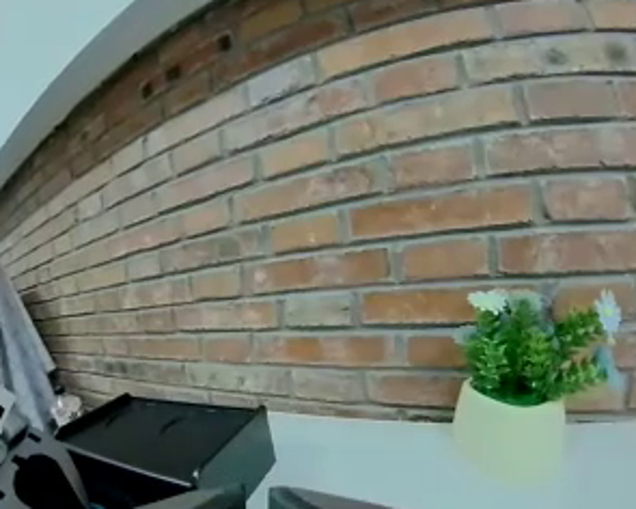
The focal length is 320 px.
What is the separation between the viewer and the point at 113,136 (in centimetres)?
65.8

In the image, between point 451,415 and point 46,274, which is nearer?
point 451,415

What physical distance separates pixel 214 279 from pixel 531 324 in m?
0.488

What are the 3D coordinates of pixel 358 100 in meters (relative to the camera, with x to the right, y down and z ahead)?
(0.062, -0.220, 0.464)

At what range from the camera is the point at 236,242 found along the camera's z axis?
1.798 ft

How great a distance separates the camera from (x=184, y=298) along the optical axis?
60.0 centimetres

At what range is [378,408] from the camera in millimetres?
470

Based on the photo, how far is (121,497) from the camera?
0.245m

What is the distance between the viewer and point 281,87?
0.505 metres

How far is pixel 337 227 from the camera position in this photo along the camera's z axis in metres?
0.485

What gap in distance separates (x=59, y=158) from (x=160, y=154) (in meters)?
0.451

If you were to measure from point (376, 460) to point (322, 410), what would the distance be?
6.18 inches

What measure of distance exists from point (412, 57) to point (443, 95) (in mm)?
70

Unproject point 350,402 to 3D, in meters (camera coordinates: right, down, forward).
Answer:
(0.058, 0.233, 0.487)

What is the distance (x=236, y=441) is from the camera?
283mm

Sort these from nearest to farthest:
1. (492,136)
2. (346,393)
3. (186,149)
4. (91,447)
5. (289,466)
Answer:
(91,447) < (289,466) < (492,136) < (346,393) < (186,149)

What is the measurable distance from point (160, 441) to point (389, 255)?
1.248 ft

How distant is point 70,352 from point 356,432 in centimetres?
94.5

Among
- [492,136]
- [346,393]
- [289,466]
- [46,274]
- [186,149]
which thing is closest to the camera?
[289,466]

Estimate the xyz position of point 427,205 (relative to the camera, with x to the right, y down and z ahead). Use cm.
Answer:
(14.6, -6.6, 43.9)

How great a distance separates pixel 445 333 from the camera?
43.5 centimetres

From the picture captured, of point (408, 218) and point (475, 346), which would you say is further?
point (408, 218)
